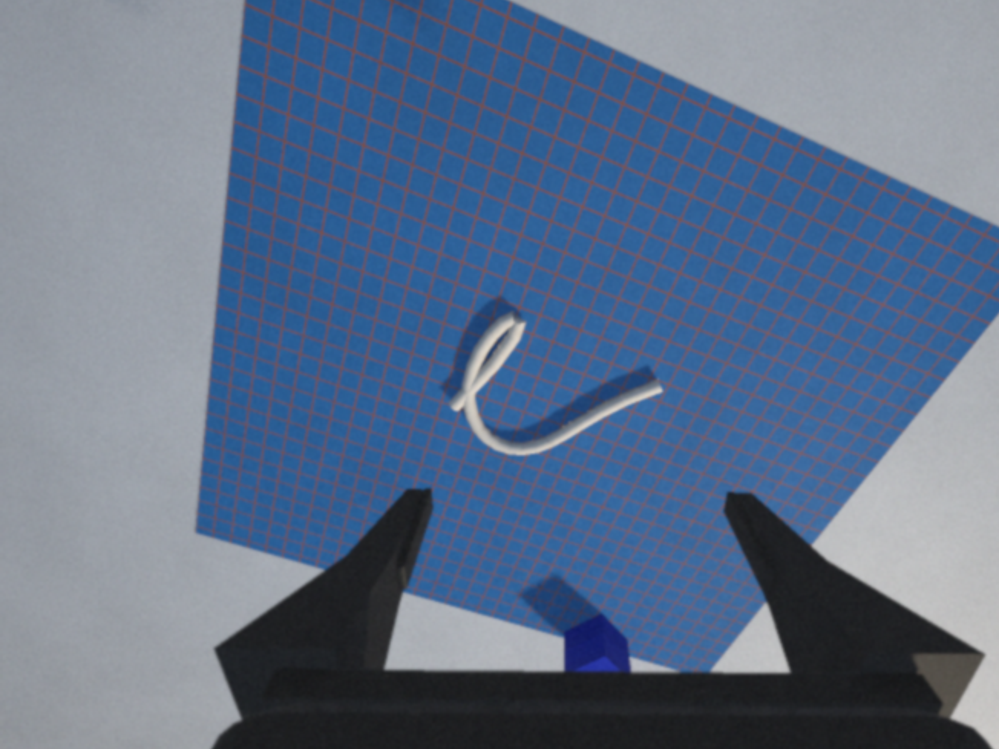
In gripper coordinates, the vertical delta from the gripper's pointing axis to the cube is 0.18 meters down.
To aim the arm at the point at (86, 546), jog it 0.29 meters to the left and 0.12 meters down.
Relative to the jaws, the side-to-side position of the cube is 0.02 meters to the right.
To line the gripper up with the point at (196, 327), it should move 0.18 meters to the left and 0.02 meters up.
The approach depth from the fingertips to the cube is about 0.09 meters.
